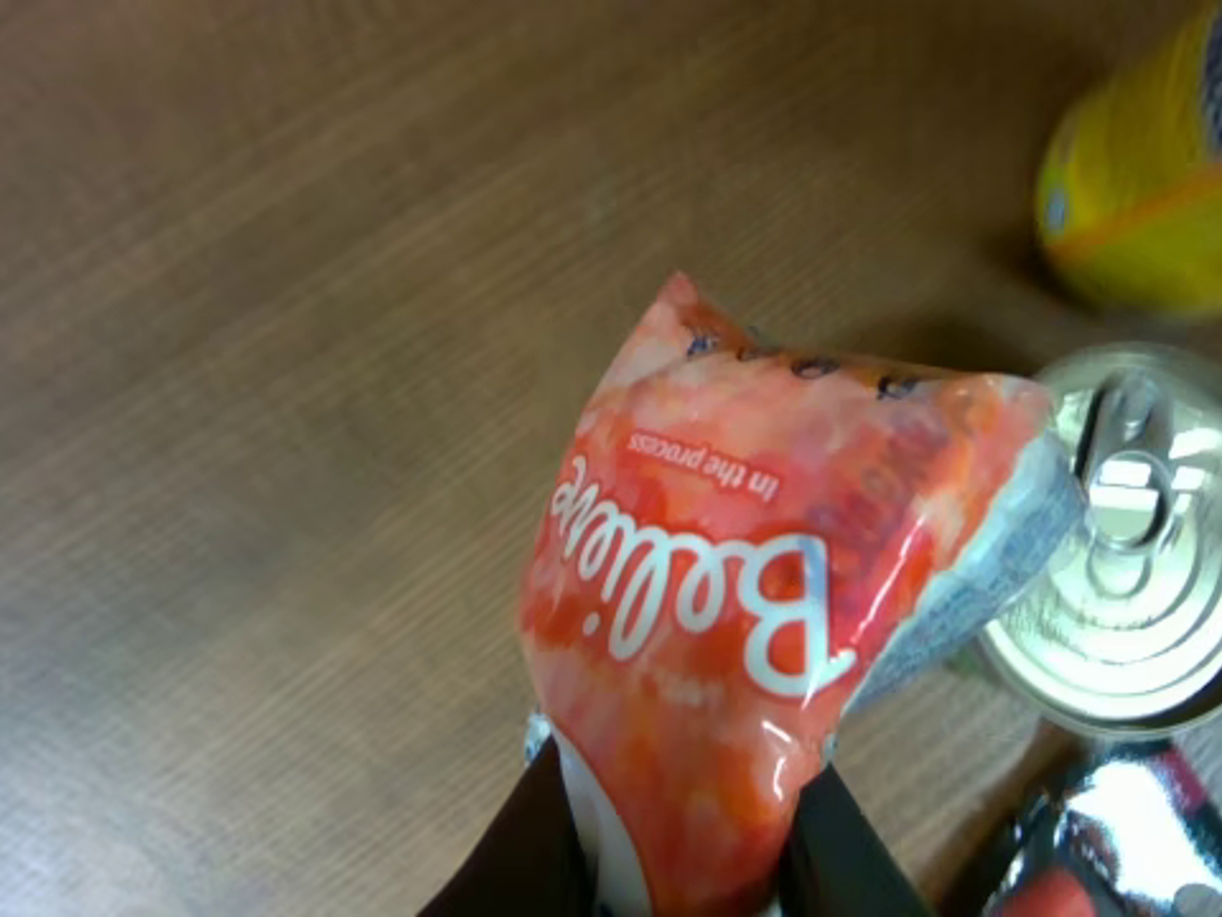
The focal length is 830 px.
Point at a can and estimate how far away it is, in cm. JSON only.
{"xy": [1141, 632], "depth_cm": 19.8}
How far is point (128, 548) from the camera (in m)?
0.172
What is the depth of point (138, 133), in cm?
17.7
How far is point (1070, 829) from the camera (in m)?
0.193
